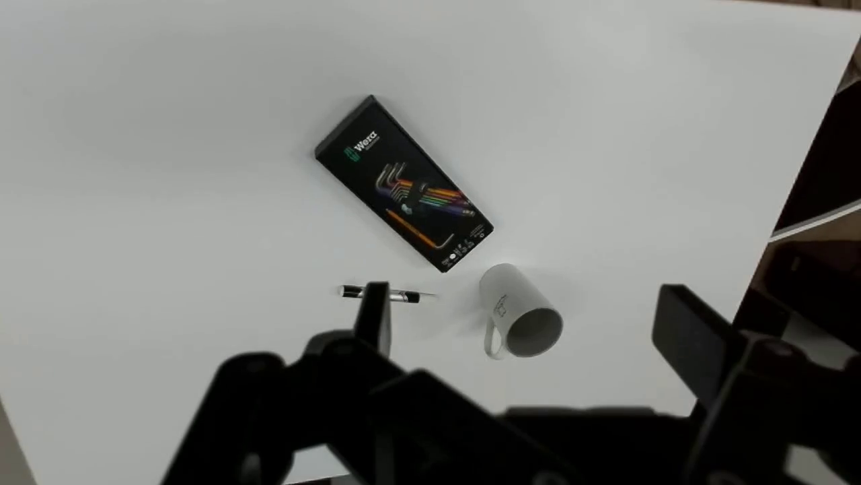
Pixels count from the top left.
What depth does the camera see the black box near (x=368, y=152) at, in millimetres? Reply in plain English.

Seen from the camera, the black box near (x=368, y=152) lies at a depth of 583 mm.

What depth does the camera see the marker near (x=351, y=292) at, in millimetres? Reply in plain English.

Seen from the camera, the marker near (x=351, y=292) lies at a depth of 698 mm.

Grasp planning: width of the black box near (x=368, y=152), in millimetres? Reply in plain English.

The width across the black box near (x=368, y=152) works out to 95 mm.

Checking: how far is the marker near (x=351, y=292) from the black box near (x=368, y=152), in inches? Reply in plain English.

The direct distance between the marker near (x=351, y=292) and the black box near (x=368, y=152) works out to 8.4 in.

